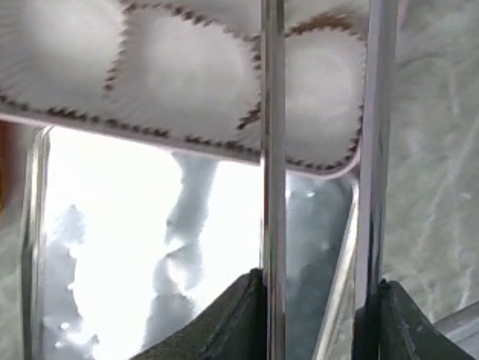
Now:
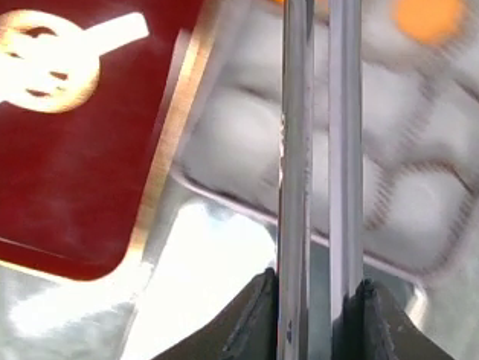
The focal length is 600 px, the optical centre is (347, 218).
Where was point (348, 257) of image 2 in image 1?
moved
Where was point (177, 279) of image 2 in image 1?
[65, 220]
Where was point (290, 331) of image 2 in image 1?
moved
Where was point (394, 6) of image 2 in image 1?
out of view
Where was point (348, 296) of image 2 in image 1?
moved
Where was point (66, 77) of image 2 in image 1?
out of view
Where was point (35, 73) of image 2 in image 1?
out of view
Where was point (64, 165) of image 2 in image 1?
out of view
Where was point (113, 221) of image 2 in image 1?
out of view
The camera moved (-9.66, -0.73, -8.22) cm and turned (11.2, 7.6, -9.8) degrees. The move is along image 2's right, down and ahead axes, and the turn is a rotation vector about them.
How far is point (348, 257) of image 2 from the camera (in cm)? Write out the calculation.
Same point in image 1: it moved, so can't triangulate
Depth: about 13.4 cm
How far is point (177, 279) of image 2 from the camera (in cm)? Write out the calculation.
Same point in image 1: (65, 220)
Lens distortion: small
Without the rotation = (65, 220) rotated by (-11.2, -7.6, 9.8) degrees = (-50, 283)
Disparity in x = -50 - 177 = -227 px
Pixels from centre = -50 - 347 = -397 px
Depth = (focal length * move right - pixels from centre * move ahead) / disparity = (600 * (-9.66) - (-397) * (-8.22)) / (-227) = (-5796 - 3263.34) / (-227) = -9059.34 / (-227) = 39.9 cm
